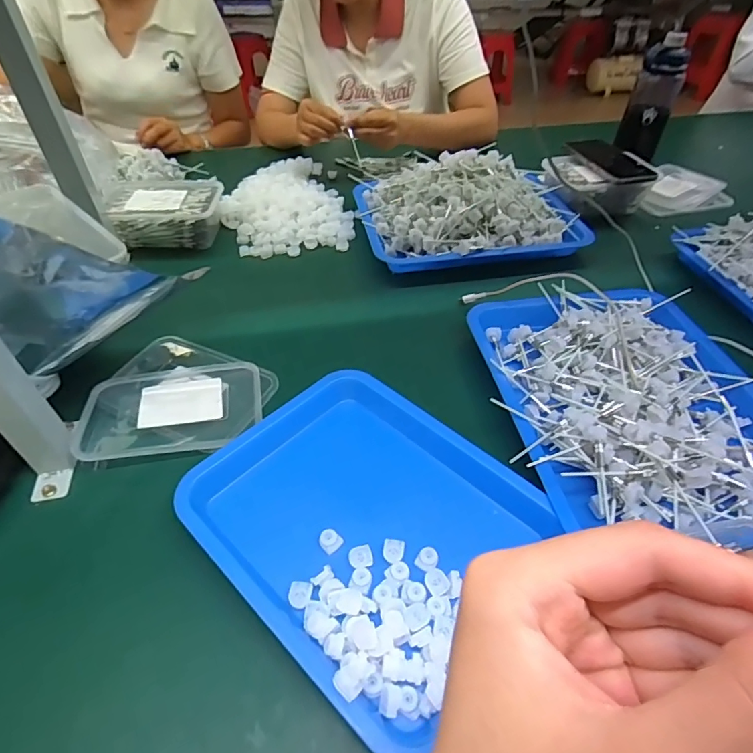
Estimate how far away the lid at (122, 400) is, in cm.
49.0
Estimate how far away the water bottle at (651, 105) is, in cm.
89.7
